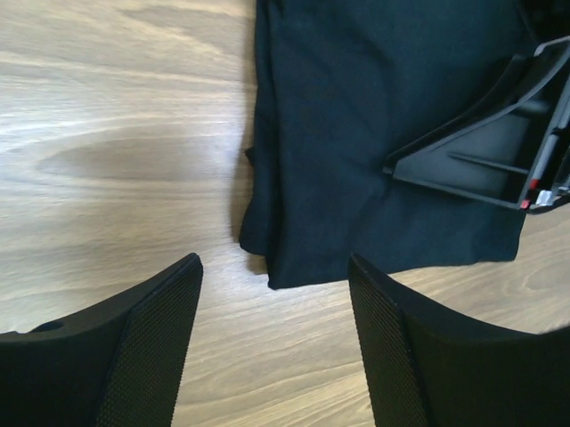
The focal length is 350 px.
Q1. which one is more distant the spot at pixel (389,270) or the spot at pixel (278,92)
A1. the spot at pixel (389,270)

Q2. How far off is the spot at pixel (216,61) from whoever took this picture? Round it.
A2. 20 cm

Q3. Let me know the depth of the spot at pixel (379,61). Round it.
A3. 24 cm

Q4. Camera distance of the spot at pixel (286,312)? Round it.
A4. 25 cm

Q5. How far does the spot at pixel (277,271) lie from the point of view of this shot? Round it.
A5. 23 cm

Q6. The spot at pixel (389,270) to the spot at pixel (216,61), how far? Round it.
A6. 20 cm

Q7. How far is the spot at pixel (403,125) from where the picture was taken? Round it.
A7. 25 cm

